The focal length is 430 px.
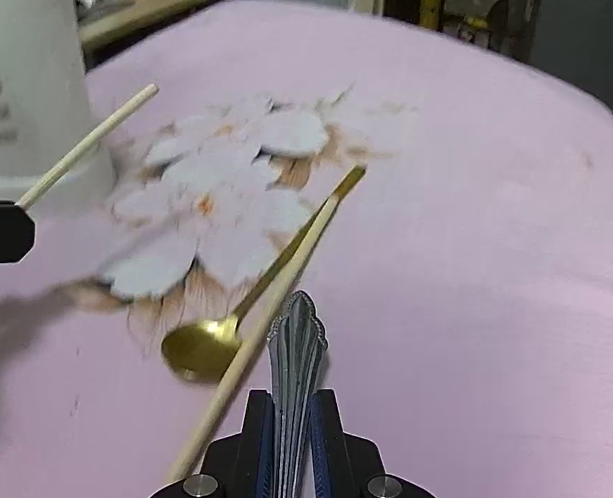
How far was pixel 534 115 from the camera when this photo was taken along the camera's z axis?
0.969ft

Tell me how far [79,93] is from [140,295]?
0.111 metres

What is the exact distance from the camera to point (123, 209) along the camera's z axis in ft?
0.645

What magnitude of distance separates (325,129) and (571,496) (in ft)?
0.737

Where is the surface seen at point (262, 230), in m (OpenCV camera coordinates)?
(-0.020, -0.008, 0.191)

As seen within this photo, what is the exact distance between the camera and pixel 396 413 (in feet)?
0.422

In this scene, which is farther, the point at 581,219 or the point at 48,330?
the point at 581,219

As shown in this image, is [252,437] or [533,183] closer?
[252,437]

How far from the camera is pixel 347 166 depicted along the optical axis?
229 millimetres

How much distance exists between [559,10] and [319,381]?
113.1cm

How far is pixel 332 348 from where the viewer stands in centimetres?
14.7

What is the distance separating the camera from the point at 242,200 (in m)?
0.204

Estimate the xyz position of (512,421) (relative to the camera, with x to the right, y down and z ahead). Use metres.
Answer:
(0.070, 0.056, 0.124)

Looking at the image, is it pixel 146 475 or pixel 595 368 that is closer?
pixel 146 475

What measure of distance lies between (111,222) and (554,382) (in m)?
0.201

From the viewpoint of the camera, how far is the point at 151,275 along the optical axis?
167mm

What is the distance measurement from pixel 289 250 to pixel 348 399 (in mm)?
72

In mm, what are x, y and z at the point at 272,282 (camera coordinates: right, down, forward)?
(-13, 13, 170)

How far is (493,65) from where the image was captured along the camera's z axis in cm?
36.7

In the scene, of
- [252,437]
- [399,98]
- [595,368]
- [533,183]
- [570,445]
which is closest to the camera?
[252,437]

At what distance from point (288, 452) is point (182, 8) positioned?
704mm

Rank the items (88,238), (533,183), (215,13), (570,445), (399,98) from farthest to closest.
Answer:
(215,13)
(399,98)
(533,183)
(88,238)
(570,445)

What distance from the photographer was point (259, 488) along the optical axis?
0.255ft
